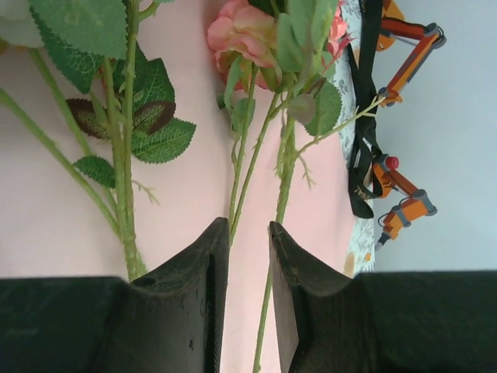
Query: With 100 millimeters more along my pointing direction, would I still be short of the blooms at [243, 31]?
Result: yep
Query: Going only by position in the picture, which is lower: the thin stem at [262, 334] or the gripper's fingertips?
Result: the thin stem at [262, 334]
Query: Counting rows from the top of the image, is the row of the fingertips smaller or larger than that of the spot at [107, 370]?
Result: smaller
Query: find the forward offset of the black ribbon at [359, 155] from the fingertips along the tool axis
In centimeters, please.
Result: approximately 26.0 centimeters
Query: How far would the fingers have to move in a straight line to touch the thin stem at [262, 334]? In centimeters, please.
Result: approximately 20.3 centimeters
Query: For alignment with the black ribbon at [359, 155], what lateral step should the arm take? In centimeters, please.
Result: right by 17.2 centimeters
